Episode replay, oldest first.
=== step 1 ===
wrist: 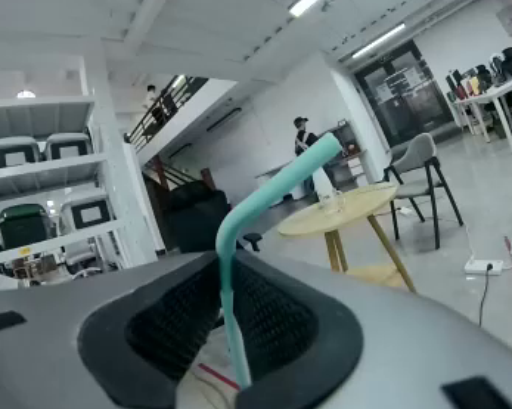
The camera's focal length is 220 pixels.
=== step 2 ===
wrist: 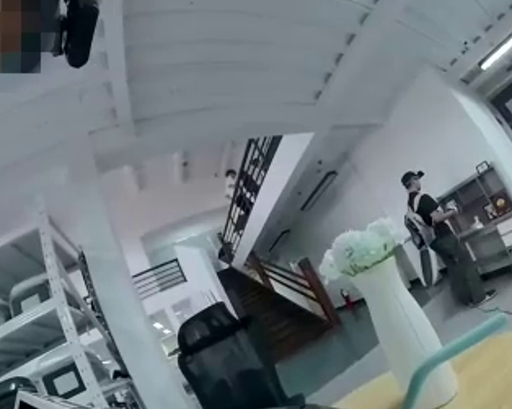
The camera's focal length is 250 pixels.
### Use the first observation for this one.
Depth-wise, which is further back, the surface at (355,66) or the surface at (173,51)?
surface at (355,66)

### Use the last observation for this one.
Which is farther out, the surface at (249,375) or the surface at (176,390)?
surface at (176,390)

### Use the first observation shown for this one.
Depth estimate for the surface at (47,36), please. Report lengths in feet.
3.9

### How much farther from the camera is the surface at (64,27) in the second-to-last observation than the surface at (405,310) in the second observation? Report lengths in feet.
3.0

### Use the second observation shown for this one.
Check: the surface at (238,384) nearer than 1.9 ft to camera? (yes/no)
No

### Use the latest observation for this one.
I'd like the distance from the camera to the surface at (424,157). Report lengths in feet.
10.0

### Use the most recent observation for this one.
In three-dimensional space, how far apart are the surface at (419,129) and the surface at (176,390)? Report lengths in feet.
13.0

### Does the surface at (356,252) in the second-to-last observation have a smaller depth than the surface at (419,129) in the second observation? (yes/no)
Yes

